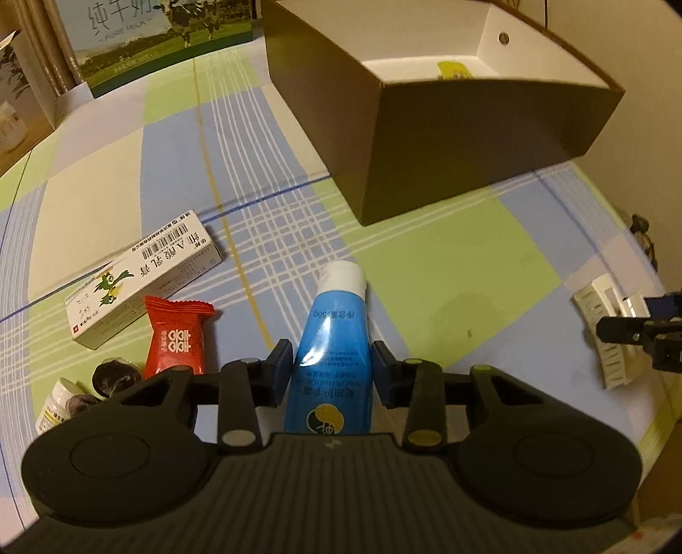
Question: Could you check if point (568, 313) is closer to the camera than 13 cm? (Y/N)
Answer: N

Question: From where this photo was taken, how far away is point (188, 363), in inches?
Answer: Roughly 6.3 in from the viewpoint.

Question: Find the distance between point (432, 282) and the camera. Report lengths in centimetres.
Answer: That's 21.5 cm.

